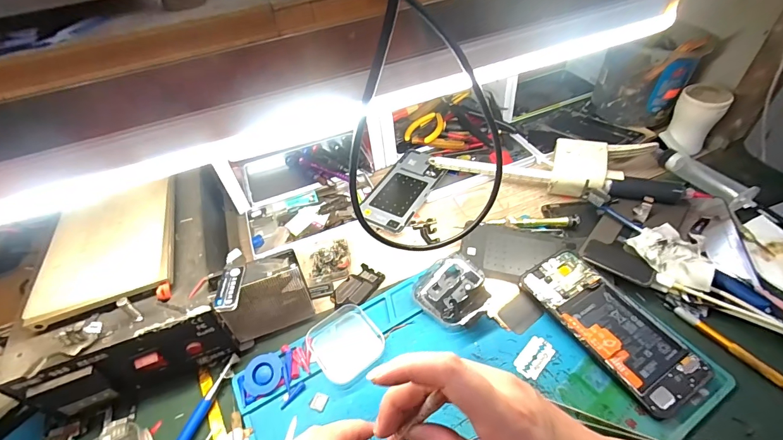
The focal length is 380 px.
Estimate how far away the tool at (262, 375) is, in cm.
35.6
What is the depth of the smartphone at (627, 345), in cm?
36.1
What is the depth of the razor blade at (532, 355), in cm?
35.5
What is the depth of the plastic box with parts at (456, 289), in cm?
39.6
